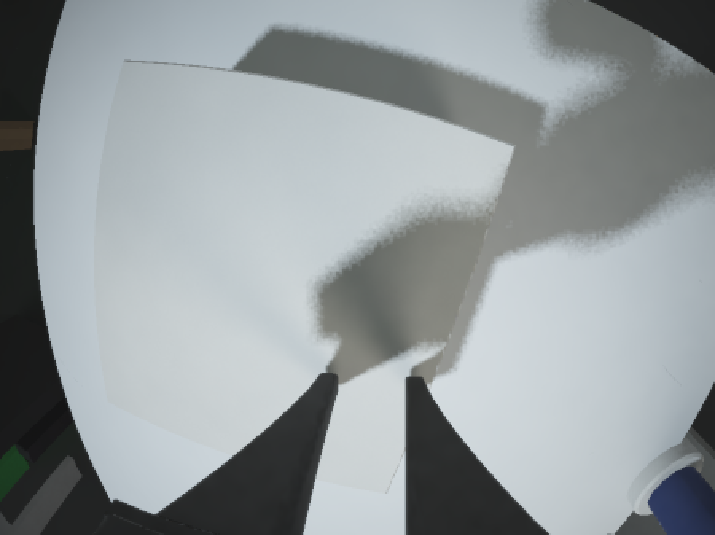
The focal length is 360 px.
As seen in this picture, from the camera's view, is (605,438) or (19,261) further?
(19,261)

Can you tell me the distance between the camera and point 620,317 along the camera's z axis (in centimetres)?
18.2

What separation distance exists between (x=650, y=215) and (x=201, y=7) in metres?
0.294

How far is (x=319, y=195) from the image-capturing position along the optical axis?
10.4 centimetres

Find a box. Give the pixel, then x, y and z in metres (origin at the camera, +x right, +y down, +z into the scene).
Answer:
[281,255], at (-0.024, -0.004, 0.110)

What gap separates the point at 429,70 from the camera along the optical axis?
158 millimetres

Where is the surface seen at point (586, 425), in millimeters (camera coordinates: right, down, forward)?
(164, 119, 207)

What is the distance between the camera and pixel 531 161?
165mm

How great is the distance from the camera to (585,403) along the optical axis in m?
0.201

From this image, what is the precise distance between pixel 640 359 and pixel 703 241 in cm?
9.7

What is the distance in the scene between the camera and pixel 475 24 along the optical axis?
14.8 cm

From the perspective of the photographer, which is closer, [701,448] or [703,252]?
[703,252]

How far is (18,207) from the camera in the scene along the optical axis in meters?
0.986

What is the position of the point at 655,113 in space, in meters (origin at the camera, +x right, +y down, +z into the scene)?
(0.172, -0.095, 0.146)

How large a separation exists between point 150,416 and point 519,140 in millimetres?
223

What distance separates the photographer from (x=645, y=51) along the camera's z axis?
0.445 feet

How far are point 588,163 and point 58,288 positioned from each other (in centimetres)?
37.3
